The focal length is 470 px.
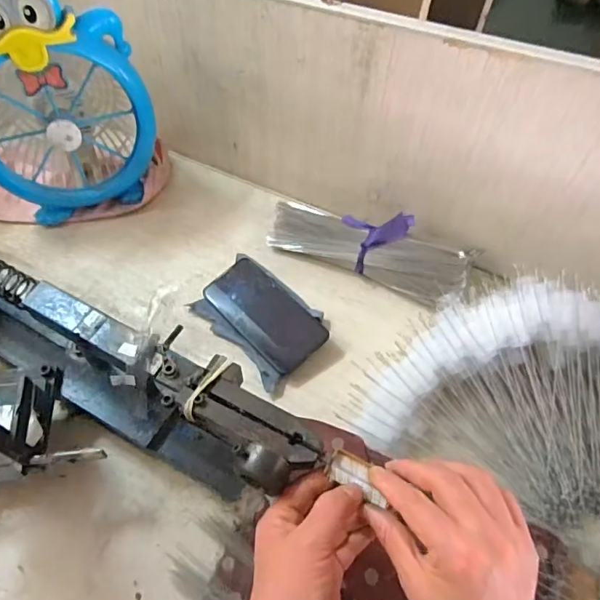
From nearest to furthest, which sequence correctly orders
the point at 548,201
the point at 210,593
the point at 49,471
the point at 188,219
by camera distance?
1. the point at 210,593
2. the point at 49,471
3. the point at 548,201
4. the point at 188,219

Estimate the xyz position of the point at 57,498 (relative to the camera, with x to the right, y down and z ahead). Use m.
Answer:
(-0.254, 0.207, 0.467)

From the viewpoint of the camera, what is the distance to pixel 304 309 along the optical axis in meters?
0.571

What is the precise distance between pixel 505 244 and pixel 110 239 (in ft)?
1.725

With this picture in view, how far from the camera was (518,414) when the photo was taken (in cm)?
48.8

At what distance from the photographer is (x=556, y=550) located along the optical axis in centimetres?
40.5

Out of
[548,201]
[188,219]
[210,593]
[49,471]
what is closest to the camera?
[210,593]

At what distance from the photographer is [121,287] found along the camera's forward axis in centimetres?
61.4

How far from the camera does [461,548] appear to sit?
0.267 meters

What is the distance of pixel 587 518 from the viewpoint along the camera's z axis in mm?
481

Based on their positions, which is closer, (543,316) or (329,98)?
(543,316)

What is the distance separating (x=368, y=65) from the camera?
20.62 inches

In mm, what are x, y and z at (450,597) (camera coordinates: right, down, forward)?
(85, 169, 268)

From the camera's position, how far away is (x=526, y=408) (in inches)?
19.28

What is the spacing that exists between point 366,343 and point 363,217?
0.638 ft

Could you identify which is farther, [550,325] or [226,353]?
[226,353]

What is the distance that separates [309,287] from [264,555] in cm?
37.3

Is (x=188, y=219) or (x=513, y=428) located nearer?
(x=513, y=428)

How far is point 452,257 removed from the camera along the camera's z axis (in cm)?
57.7

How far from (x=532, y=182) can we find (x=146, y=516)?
0.540m

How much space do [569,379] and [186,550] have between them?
42.0cm

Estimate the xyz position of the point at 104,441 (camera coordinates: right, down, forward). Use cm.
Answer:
(-21.7, 15.6, 50.0)

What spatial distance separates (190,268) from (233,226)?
0.295ft
